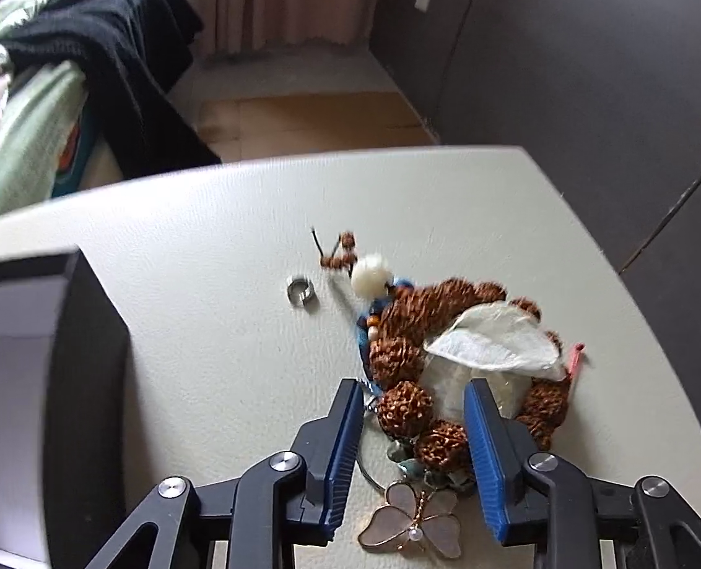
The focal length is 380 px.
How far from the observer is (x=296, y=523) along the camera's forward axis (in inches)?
2.56

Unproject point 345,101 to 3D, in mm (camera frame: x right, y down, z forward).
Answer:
(-32, -590, 1133)

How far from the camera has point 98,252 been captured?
181 millimetres

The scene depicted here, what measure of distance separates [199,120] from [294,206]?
1.010 m

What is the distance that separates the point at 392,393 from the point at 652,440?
0.495 ft

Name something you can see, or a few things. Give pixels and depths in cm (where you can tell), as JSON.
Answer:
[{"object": "open black box", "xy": [6, 406]}, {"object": "pale butterfly pendant", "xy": [412, 526], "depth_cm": 11.9}, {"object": "dark wardrobe wall", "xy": [656, 47], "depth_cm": 34.5}, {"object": "white table", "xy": [210, 294], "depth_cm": 17.5}, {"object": "small silver ring", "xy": [301, 289]}, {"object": "brown bead bracelet", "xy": [409, 406]}]

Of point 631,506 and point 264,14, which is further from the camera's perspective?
point 264,14

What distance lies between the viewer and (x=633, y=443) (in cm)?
14.0

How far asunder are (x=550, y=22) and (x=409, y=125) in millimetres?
581

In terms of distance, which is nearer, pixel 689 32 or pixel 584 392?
pixel 584 392

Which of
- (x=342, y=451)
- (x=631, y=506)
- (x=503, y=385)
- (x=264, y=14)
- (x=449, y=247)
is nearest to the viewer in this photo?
(x=631, y=506)

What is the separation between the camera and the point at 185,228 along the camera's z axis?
0.644 ft

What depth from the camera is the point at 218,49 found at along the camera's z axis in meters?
1.193

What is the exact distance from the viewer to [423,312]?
0.454 feet

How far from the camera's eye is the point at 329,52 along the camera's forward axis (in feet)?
4.474

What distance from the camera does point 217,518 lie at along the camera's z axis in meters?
0.066

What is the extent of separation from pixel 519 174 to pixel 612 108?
1.377ft

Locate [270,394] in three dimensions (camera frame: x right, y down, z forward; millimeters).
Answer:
(-34, 45, 151)
